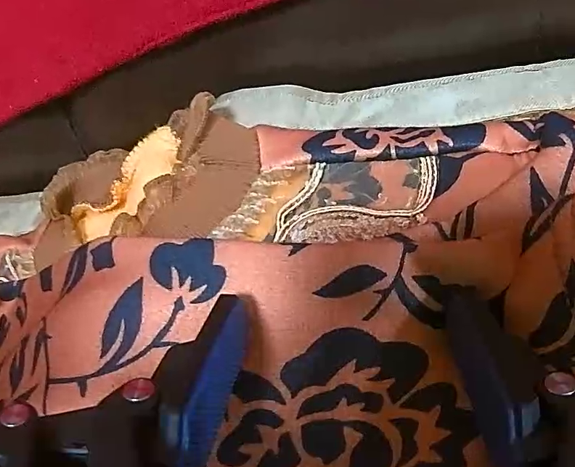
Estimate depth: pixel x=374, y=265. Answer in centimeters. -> 13.4 cm
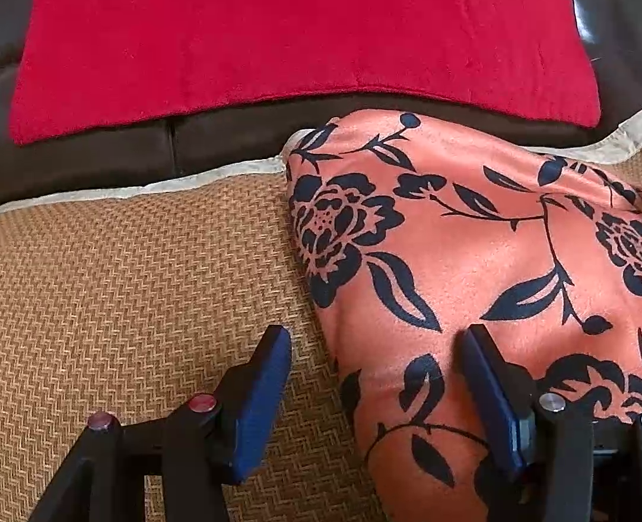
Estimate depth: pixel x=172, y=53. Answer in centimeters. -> 33.6 cm
